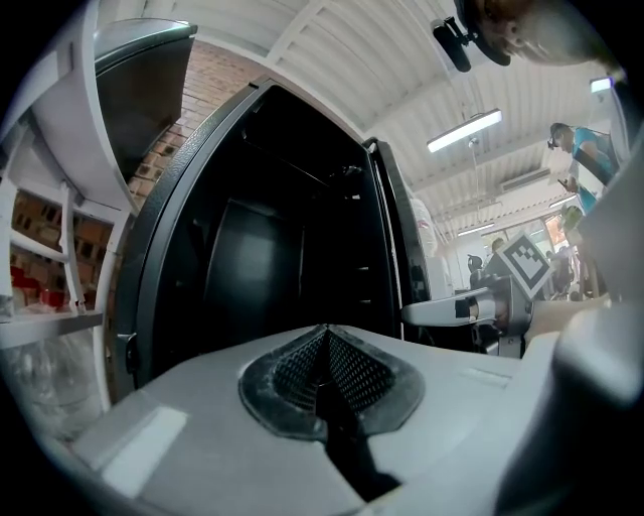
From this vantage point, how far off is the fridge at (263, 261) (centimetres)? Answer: About 43.8 cm.
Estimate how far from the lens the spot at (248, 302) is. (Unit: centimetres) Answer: Somewhere near 37.8 cm.
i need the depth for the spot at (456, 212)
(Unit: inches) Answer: Approximately 129.2 in.
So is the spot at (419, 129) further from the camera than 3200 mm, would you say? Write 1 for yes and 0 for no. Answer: 0
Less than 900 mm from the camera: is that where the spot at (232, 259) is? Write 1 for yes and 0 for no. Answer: 1
